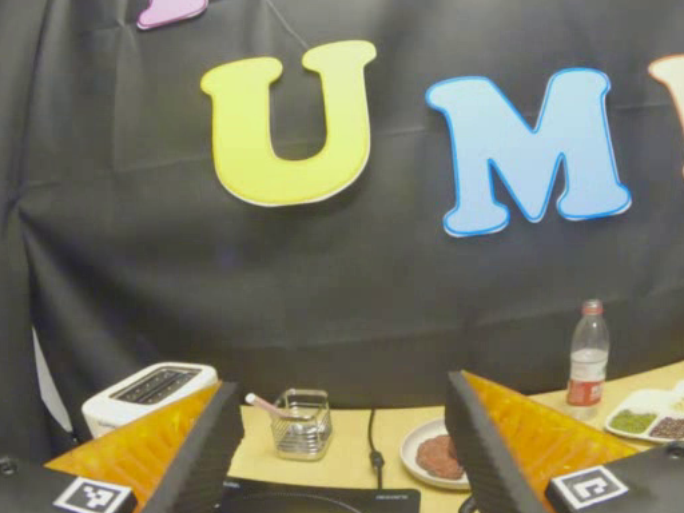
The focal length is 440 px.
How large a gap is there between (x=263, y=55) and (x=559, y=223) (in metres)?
0.70

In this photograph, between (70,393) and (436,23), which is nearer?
(436,23)

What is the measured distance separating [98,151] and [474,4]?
0.91 metres

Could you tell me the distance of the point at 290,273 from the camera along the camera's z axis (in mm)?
810

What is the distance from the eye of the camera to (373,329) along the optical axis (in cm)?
80.5

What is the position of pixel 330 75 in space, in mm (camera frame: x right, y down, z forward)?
(-20, -395, 756)

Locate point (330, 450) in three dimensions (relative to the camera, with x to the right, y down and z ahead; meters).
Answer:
(-0.016, 0.383, 0.668)

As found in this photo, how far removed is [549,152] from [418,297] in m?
0.40

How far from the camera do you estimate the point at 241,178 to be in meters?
0.79

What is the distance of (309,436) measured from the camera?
65.2 cm

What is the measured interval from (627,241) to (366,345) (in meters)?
0.56

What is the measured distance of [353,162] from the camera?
30.12 inches

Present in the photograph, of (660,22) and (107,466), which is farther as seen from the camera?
(660,22)

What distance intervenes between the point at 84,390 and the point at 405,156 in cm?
97.6

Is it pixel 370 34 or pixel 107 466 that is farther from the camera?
pixel 370 34

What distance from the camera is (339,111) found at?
0.76 metres

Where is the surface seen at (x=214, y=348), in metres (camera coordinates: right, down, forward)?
(-0.260, 0.221, 0.842)

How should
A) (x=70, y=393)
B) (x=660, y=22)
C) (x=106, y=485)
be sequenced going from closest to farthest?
(x=106, y=485), (x=660, y=22), (x=70, y=393)

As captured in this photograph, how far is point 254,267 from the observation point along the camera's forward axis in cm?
81.4

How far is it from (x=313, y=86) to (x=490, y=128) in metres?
0.36

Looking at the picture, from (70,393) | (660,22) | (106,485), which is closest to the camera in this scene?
(106,485)

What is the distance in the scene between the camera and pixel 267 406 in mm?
625

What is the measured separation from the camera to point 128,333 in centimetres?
85.5
